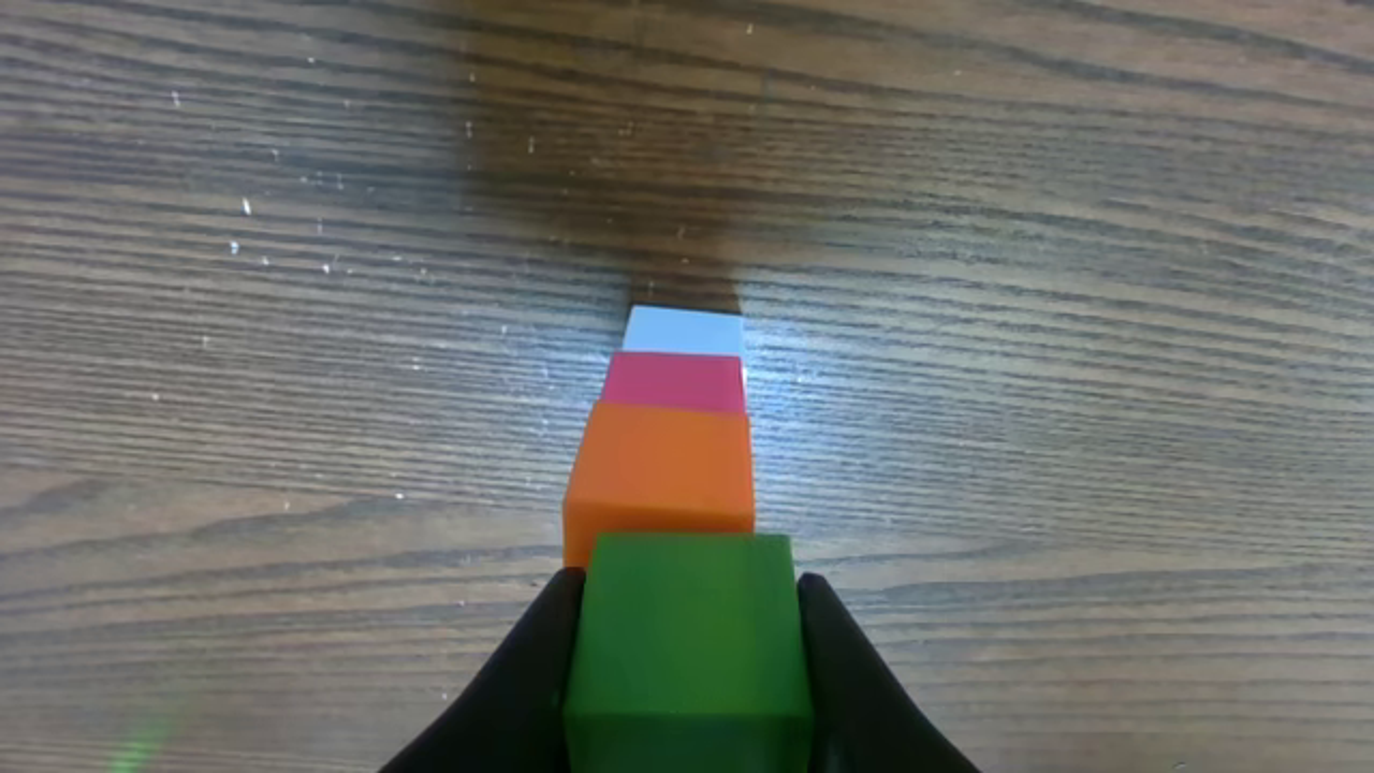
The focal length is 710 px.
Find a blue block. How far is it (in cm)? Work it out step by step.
Location: (670, 331)
Edges: (628, 327), (742, 334)
Span in the image = √((742 - 628)² + (334 - 327)²) = 114 px
Actual span ≈ 2.5 cm
Distance from the camera = focal length × actual span / span in the image = 710 × 2.5 / 114 = 15.6 cm
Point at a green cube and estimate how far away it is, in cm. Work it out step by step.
Location: (690, 690)
Edges: (574, 652), (804, 652)
Span in the image = 804 - 574 = 230 px
Actual span ≈ 2.7 cm
Distance from the camera = focal length × actual span / span in the image = 710 × 2.7 / 230 = 8.3 cm
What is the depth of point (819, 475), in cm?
18.3
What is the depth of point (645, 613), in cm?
8.5
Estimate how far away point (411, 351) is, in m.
0.169
